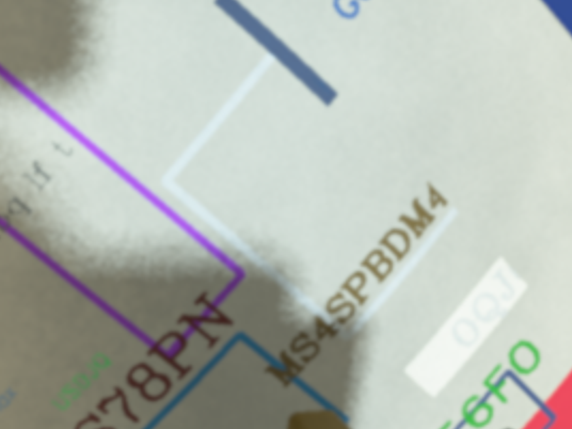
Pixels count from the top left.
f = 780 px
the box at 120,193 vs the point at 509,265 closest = box at 120,193
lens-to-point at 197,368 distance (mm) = 129
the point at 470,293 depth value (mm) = 140
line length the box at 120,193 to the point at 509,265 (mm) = 72
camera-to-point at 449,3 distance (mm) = 127
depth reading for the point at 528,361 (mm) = 148
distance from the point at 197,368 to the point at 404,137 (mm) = 51
